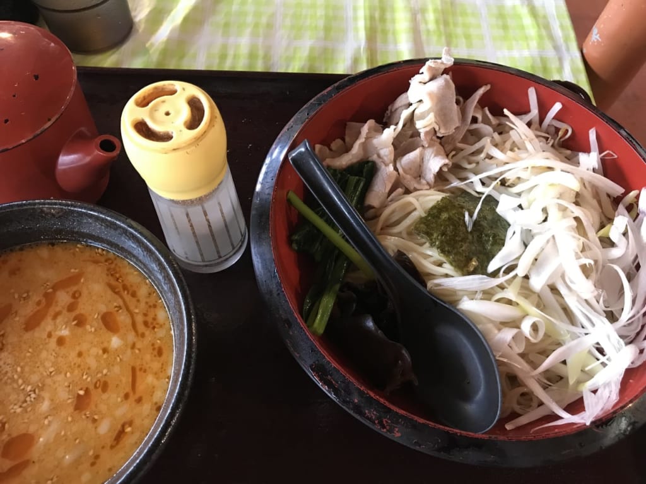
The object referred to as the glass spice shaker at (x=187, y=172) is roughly 0.089 m long.
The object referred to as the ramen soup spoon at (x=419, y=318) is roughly 0.163 m long.
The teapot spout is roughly 0.028 m across.
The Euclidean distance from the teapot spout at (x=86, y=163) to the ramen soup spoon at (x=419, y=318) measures 0.179 m.
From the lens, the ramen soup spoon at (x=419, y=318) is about 0.353 m away.
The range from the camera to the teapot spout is 0.351 m.
